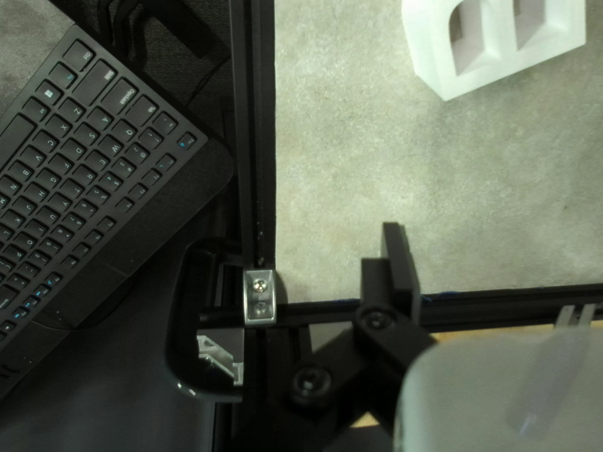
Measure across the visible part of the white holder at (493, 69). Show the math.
Actual size ~ 7.0 cm
Opposite edges: (408, 50), (571, 50)
Apparent size = 571 - 408 = 163 px
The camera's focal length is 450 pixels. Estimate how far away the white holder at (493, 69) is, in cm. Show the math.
Distance = focal length * actual size / apparent size = 450 * 7.0 / 163 = 19.3 cm
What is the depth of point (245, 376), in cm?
25.1
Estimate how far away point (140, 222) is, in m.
0.432
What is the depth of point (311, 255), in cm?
27.9
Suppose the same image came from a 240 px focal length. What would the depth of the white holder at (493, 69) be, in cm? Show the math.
Distance = focal length * actual size / apparent size = 240 * 7.0 / 163 = 10.3 cm
